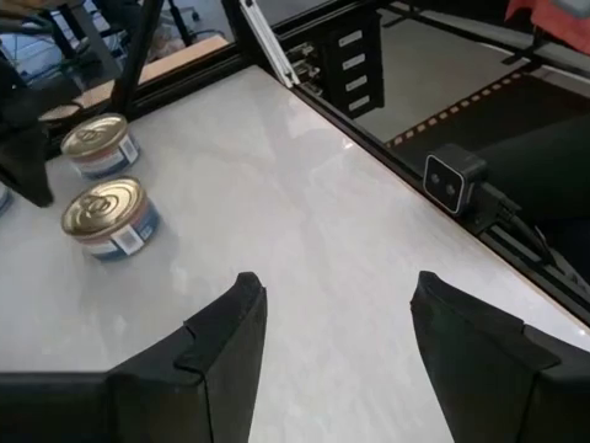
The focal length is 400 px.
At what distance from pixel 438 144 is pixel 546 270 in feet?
4.941

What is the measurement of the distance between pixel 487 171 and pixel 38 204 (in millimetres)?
400

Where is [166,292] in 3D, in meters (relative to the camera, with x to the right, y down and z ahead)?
(-0.116, 0.064, 0.361)

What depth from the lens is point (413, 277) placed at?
316 mm

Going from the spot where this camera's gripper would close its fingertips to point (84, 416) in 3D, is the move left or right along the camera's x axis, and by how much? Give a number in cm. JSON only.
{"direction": "left", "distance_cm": 3.1}

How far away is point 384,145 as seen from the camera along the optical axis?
0.434m

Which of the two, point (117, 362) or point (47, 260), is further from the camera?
point (47, 260)

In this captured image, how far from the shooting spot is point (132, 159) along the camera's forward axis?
512 millimetres

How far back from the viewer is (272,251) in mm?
367

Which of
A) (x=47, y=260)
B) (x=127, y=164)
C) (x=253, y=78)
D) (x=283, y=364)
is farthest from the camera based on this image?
(x=253, y=78)

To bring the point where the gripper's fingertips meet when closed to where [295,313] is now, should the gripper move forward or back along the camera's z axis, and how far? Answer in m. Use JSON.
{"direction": "forward", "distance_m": 0.208}

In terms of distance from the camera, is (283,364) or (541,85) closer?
(283,364)

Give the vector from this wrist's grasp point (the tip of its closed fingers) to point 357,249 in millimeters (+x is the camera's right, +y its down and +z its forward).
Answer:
(42, 4, 239)

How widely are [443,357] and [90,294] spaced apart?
37.4 centimetres

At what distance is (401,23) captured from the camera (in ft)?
8.428

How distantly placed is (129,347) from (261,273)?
0.124m

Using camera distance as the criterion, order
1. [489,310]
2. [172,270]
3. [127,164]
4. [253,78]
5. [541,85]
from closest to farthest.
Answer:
[489,310], [172,270], [127,164], [253,78], [541,85]

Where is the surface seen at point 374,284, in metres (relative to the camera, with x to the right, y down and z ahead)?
(0.064, 0.051, 0.320)

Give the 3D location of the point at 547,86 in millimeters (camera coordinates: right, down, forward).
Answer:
(1164, -620, 1805)

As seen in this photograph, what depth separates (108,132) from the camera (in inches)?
19.54

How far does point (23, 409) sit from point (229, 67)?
2.139 ft

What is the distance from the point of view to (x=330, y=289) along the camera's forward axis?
0.326m

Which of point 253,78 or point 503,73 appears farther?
point 503,73

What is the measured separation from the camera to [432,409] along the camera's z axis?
24.8 cm

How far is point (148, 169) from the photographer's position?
1.646ft

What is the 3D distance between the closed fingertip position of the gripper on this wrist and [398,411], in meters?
0.184

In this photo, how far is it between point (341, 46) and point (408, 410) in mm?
602
